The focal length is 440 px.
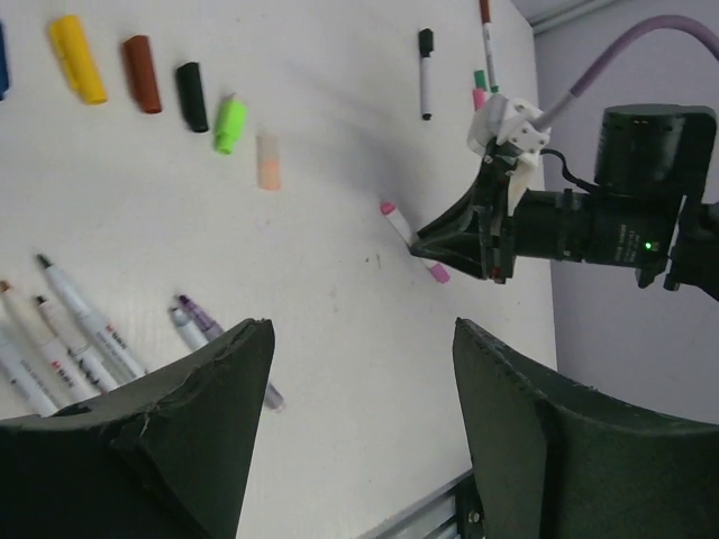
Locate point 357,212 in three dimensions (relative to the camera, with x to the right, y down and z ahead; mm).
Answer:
(-2, -54, 392)

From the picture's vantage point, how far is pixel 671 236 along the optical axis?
0.317 metres

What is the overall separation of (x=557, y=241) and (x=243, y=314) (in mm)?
246

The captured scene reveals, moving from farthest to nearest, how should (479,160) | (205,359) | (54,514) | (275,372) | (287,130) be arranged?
(479,160), (287,130), (275,372), (205,359), (54,514)

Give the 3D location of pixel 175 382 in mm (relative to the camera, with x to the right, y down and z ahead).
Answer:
(-37, 22, 88)

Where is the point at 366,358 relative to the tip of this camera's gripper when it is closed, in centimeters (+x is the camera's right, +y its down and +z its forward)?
(0.6, 5.6, 23.7)

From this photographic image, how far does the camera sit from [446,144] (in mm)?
524

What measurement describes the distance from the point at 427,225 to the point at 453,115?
18.9 centimetres

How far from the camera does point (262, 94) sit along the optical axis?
321mm

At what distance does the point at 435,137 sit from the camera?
0.507m

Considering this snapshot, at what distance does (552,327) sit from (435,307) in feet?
1.248

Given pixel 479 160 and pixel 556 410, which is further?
pixel 479 160

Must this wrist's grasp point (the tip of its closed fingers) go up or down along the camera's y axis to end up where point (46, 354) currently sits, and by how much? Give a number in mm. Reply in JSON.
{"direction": "down", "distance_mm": 20}

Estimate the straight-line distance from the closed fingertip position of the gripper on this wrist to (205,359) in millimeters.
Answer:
60

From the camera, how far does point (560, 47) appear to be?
0.819m

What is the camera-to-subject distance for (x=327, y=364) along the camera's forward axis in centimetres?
34.9

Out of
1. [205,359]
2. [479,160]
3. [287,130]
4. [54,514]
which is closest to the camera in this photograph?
[54,514]

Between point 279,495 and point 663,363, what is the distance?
671 mm

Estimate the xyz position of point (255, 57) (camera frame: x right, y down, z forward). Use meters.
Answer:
(-0.076, -0.158, 0.319)

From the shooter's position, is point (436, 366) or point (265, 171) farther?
point (436, 366)

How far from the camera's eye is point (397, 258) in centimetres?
43.1

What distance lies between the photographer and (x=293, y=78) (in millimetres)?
346

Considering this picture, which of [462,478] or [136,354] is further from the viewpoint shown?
[462,478]

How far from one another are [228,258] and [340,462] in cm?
18.7

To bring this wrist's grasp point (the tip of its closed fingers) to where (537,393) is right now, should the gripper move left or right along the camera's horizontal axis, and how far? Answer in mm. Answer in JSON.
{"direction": "right", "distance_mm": 33}

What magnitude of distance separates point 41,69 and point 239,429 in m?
0.216

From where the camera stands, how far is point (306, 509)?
32.2 centimetres
